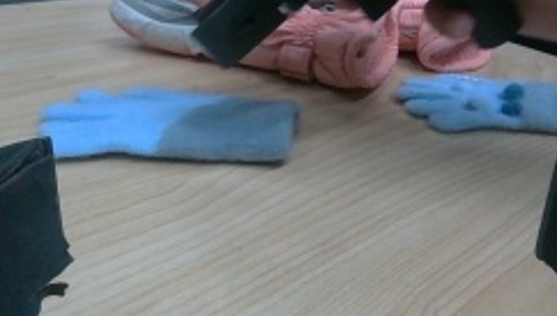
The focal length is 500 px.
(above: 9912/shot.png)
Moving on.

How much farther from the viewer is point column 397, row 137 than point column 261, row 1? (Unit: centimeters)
7.4 cm.

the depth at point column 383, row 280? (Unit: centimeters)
19.1 cm.

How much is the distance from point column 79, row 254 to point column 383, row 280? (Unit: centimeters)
11.5 cm.

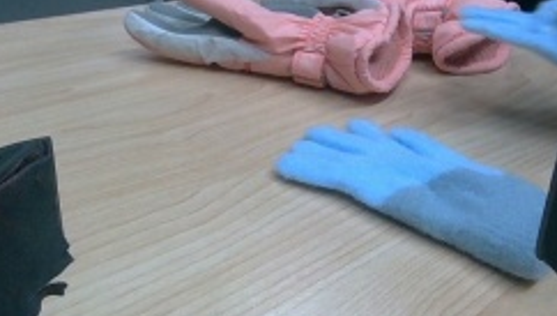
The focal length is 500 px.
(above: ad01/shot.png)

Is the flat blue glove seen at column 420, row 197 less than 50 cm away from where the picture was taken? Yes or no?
Yes.

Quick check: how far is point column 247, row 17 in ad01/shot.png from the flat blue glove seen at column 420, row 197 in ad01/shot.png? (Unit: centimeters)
18.5 cm.

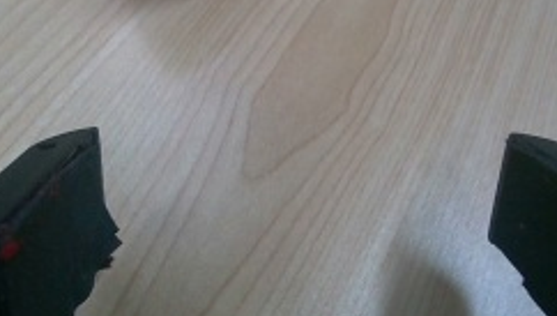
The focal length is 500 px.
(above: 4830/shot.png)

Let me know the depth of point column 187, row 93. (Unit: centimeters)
13.0 cm.

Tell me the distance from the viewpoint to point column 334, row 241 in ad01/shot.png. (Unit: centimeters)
21.0 cm.

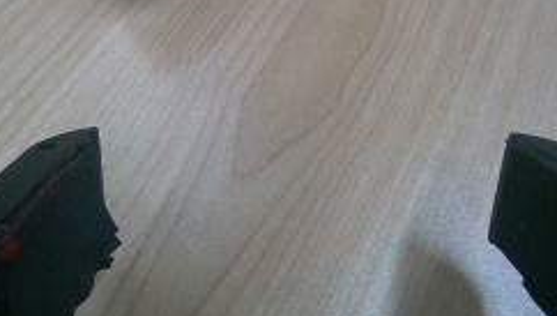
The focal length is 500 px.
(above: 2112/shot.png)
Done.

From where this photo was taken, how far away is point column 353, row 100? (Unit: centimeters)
13.1 cm.

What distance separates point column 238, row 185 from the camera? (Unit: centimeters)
11.7 cm.

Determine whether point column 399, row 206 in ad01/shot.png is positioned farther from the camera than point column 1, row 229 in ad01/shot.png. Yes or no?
Yes.

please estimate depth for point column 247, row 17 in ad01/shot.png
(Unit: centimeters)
34.0 cm.

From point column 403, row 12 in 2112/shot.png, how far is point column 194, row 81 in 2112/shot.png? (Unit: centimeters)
6.6 cm.

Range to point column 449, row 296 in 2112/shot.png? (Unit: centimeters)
10.7 cm.

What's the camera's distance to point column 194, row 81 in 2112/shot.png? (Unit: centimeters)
13.1 cm.

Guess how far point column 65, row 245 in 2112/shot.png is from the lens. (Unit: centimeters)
7.7 cm.

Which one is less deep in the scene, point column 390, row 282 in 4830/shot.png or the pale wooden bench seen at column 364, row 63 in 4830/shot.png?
Point column 390, row 282 in 4830/shot.png.

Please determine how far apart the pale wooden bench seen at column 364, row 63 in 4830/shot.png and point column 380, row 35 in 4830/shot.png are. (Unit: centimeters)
1.2 cm.

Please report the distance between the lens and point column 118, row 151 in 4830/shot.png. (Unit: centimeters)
12.0 cm.

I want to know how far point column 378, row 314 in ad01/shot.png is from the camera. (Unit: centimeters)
17.7 cm.

